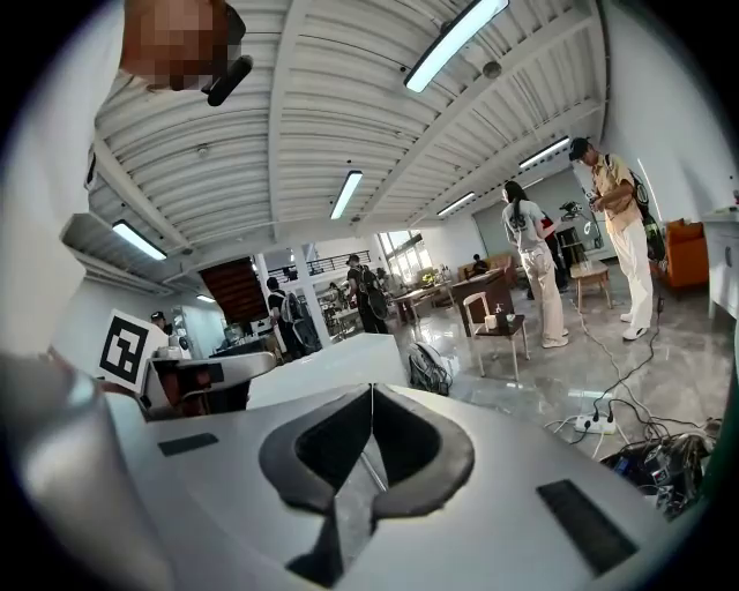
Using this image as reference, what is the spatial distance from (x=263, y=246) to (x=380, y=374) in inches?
137.68

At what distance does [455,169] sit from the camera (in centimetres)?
299.5

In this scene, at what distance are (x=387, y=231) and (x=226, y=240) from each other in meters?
3.764

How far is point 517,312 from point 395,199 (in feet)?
11.218

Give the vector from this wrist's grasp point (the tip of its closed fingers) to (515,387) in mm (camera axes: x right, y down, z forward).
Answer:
(1071, 620, 904)

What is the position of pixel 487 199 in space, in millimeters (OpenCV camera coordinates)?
(3294, -2832, 4126)

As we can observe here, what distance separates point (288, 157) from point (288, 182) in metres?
0.484

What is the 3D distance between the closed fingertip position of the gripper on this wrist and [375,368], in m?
1.391

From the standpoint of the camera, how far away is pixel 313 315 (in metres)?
3.758

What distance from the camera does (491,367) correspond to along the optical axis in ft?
4.592

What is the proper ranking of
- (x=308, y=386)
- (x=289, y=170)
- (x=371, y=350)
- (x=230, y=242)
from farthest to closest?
(x=230, y=242), (x=289, y=170), (x=371, y=350), (x=308, y=386)

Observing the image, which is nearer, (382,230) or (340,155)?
(340,155)

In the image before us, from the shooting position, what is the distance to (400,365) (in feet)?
4.955

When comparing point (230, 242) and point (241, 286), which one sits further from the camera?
point (241, 286)

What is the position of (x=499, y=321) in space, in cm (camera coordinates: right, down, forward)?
(98.9, 18.9, 119.7)

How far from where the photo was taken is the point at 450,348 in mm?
2189

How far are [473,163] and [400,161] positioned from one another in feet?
6.065

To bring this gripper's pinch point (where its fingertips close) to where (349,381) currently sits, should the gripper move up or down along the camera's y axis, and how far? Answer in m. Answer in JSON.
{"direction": "down", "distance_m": 0.595}

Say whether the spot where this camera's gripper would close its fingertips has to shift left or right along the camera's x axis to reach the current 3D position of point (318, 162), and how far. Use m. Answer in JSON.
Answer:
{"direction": "left", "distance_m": 0.762}

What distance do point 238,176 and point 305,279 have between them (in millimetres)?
2432

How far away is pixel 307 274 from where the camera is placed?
3810 mm

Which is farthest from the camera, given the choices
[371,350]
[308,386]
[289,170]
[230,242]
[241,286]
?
[241,286]

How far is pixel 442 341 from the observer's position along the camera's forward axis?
8.329ft

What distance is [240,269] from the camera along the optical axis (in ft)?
11.878

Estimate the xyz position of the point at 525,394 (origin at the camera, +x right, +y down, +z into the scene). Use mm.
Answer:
(1061, 674, 893)

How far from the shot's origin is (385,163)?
243.6 centimetres

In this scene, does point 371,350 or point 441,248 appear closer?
point 371,350
